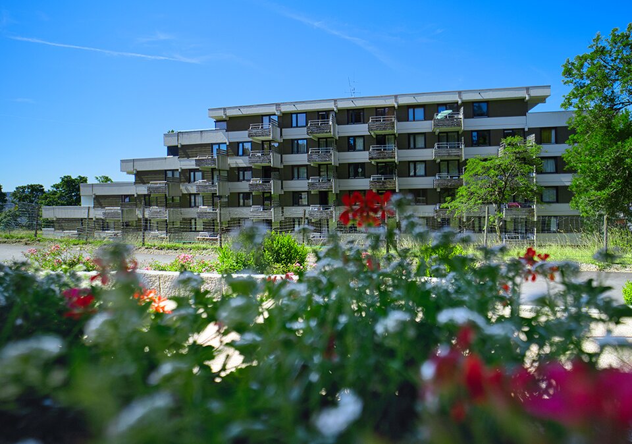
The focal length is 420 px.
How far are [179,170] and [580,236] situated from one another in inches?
1330

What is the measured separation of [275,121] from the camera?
125 feet

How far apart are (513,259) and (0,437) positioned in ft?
6.32

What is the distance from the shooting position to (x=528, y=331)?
1417 mm

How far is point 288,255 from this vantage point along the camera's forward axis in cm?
927

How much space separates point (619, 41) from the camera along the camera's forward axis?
796 inches

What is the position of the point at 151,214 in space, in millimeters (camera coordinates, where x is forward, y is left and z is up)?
(39188, 15416, 711)

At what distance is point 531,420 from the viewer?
1.01m

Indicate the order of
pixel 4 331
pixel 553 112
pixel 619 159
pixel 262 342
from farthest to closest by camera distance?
1. pixel 553 112
2. pixel 619 159
3. pixel 4 331
4. pixel 262 342

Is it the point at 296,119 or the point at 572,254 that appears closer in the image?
the point at 572,254

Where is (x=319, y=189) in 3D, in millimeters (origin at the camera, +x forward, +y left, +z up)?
(35969, -312, 2807)

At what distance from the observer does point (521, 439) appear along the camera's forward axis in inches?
29.4

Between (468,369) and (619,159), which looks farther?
(619,159)

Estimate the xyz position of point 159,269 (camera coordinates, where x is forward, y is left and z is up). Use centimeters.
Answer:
(888, 333, -102)

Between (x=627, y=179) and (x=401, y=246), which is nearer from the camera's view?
(x=401, y=246)

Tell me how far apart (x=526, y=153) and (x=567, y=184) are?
8474mm

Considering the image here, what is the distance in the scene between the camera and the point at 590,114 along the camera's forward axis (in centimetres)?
2086

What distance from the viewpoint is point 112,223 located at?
137 feet

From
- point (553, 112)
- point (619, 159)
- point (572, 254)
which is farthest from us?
point (553, 112)

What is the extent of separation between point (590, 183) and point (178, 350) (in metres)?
23.8

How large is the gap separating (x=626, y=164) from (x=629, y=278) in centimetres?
1117

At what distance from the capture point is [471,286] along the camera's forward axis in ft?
5.10

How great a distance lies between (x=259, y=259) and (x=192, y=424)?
1.11 metres
